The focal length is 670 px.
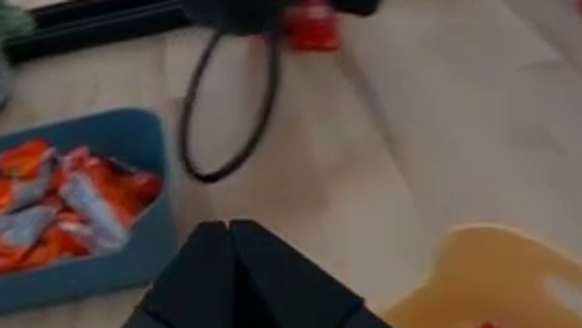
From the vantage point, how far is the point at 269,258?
0.091 metres

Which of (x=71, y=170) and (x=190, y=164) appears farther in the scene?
(x=190, y=164)

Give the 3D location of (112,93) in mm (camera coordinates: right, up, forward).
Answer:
(-146, 57, 532)

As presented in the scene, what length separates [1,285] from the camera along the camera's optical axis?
338 mm

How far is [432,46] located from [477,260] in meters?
0.258

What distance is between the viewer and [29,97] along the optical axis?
54.1cm

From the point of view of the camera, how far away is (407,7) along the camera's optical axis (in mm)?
586

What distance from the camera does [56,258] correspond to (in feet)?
1.124

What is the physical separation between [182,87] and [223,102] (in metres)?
0.043

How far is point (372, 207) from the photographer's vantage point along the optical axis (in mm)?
408

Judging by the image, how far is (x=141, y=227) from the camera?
340 mm

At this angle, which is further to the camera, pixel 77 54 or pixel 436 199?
pixel 77 54

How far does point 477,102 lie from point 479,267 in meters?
0.186

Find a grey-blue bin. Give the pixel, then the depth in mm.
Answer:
[34,209], 360 mm

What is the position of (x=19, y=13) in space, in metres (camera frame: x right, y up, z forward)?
(-0.222, 0.124, 0.515)

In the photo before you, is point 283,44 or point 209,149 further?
point 283,44

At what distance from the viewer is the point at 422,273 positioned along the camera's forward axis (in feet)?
1.203

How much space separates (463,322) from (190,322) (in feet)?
0.920
